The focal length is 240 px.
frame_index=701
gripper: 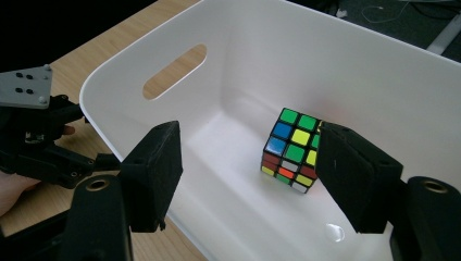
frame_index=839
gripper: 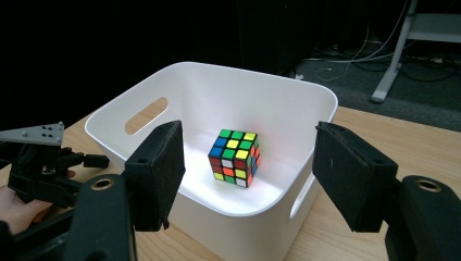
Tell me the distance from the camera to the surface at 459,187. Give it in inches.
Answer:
Maybe 11.8 in.
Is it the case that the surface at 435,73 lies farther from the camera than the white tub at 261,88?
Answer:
Yes.
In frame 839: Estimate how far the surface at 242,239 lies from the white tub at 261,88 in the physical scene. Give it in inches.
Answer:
Roughly 7.6 in in a straight line.
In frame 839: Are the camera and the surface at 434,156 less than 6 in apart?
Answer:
No.
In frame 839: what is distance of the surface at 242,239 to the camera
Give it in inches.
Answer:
7.4 in, roughly.
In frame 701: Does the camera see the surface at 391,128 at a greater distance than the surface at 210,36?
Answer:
No.
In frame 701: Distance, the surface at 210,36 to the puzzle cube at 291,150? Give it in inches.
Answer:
Close to 5.6 in.
